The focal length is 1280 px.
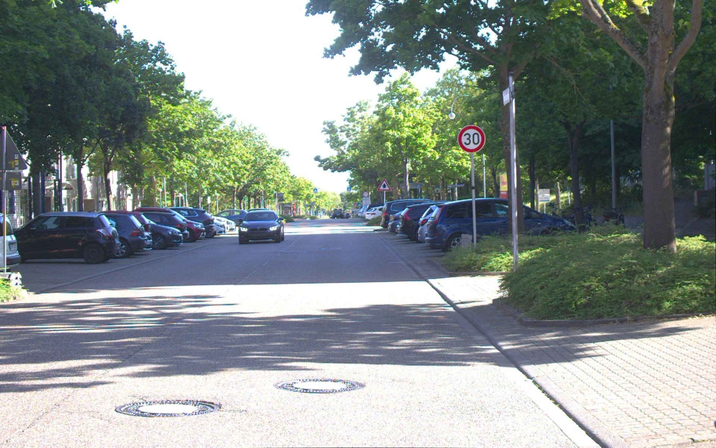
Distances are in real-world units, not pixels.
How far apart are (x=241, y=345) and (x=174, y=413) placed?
4.76m

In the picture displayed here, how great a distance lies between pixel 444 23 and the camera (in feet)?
99.4

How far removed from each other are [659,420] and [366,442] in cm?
212

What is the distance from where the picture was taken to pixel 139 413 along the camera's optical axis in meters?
9.64

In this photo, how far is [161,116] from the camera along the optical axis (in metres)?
67.4

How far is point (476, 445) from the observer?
835 cm

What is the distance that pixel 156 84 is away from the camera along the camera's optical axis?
221ft

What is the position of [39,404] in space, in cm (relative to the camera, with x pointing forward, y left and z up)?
(988, 245, -142)

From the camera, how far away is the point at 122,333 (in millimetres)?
15822

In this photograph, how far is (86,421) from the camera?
9157 mm

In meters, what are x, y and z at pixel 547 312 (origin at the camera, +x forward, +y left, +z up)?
(15.55, -2.33, -1.12)

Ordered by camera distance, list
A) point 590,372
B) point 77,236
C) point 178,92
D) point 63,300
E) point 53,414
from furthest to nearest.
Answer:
point 178,92 > point 77,236 > point 63,300 > point 590,372 > point 53,414

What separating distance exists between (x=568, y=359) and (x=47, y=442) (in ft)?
19.2

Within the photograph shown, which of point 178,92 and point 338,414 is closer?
point 338,414

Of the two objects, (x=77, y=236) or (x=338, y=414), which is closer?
(x=338, y=414)

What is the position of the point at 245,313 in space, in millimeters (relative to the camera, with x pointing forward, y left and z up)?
(18757, 1617, -1364)

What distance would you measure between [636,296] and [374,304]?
20.4 feet

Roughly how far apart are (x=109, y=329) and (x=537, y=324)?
5457mm

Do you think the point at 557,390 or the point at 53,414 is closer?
the point at 53,414

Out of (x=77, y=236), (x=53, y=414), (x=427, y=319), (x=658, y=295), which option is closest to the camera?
(x=53, y=414)

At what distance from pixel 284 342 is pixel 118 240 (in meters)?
23.1

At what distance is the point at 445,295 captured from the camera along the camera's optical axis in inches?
888

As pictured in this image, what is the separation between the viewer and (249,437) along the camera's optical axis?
863 centimetres
